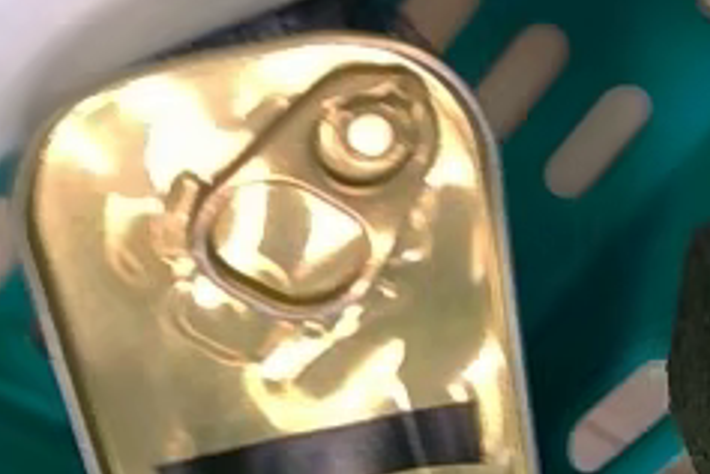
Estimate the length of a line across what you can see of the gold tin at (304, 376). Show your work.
True size ≈ 5.7 cm
Opposite edges: (72, 415), (515, 341)
Apparent size = √((515 − 72)² + (415 − 341)²) = 449 px
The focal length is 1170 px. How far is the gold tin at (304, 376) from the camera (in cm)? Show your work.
Depth = focal length × true size ÷ apparent size = 1170 × 5.7 ÷ 449 = 14.9 cm
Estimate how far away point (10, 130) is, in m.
0.14
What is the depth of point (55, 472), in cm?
19.9
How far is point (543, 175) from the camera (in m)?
0.19
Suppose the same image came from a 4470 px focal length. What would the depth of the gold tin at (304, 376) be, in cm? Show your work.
Depth = focal length × true size ÷ apparent size = 4470 × 5.7 ÷ 449 = 56.7 cm
